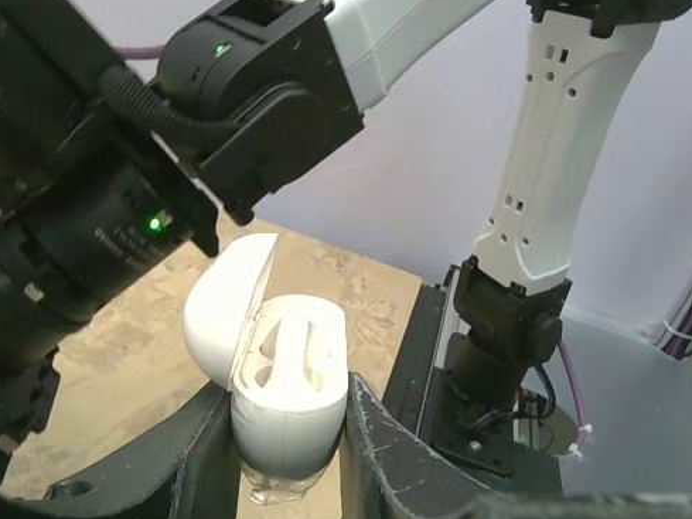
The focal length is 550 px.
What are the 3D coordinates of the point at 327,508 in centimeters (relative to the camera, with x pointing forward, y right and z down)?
(38.1, -1.3, 17.7)

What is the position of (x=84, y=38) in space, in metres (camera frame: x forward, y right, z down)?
(0.181, -0.087, -0.073)

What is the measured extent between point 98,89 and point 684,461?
1.927ft

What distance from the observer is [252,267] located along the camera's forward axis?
0.422 ft

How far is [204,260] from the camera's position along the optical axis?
64.5 cm

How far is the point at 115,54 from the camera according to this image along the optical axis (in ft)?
0.627

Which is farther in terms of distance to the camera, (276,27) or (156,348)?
(156,348)

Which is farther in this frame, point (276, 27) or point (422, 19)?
point (422, 19)

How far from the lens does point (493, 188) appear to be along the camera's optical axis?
2.437 ft

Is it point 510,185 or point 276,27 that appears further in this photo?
point 510,185

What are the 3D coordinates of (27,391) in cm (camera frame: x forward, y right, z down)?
(23.0, -13.9, 5.7)

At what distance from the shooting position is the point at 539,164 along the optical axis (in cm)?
38.5

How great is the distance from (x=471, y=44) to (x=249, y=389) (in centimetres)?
66.4

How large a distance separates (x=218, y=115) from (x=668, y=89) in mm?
622

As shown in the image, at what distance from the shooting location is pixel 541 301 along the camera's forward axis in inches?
17.27

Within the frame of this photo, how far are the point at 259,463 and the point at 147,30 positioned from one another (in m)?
0.810

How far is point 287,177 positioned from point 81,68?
3.24 inches

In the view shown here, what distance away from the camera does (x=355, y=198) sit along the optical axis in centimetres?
79.4

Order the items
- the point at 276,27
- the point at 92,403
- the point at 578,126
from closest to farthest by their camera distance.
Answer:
the point at 276,27 < the point at 578,126 < the point at 92,403

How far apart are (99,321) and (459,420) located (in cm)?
33.8

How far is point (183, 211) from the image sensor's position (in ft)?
0.719

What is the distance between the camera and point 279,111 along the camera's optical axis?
0.673 ft

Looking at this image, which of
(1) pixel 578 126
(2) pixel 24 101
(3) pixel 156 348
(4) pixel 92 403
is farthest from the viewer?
(3) pixel 156 348
